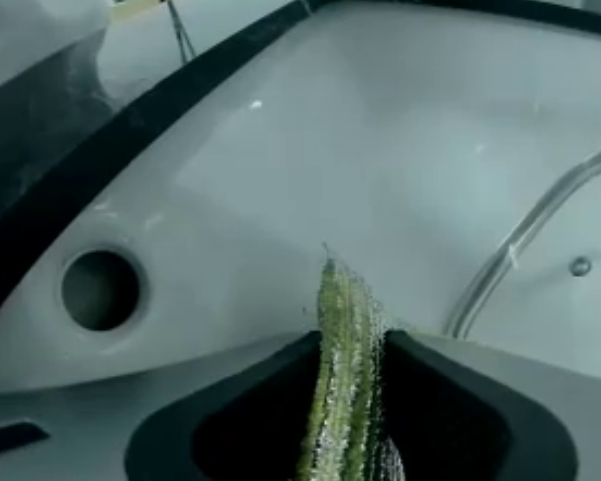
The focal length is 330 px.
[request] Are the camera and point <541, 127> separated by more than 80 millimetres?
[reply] Yes
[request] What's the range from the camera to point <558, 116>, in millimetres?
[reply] The depth of point <558, 116> is 165 millimetres.
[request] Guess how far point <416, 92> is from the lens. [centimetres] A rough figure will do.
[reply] The z-distance from the camera to point <416, 92> is 19 centimetres.
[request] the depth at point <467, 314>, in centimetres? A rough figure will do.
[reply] Point <467, 314> is at a depth of 16 centimetres.
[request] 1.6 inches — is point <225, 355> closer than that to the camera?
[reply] No
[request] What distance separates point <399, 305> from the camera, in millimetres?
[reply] Point <399, 305> sits 168 millimetres from the camera.
